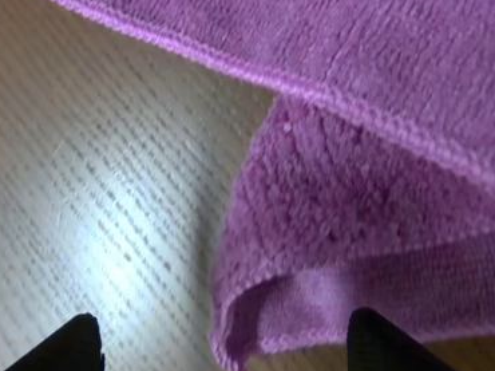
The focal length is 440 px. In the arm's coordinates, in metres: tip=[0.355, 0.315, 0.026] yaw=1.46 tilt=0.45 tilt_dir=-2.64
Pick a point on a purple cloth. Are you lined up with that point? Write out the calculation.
Purple cloth: at (440, 193)
Going straight down, the gripper lands at: (231, 318)
Error right in the image ≈ 0.047 m
Error up in the image ≈ 0.033 m
Image right, in the arm's axes = (cos(yaw), sin(yaw)) = (cos(1.46), sin(1.46)) = (0.111, 0.994)
Image up, in the arm's axes = (-sin(yaw), cos(yaw)) = (-0.994, 0.111)
Move = error right × image right + error up × image up = 0.047 × (0.111, 0.994) + 0.033 × (-0.994, 0.111) = (-0.028, 0.050) m
Target = tip + move = (0.355, 0.315) + (-0.028, 0.050) = (0.327, 0.365) m
Length of the move = √((-0.028)² + 0.050²) = 0.057 m
Lined up (within 0.02 m)? 0.057 ≥ 0.02, so no
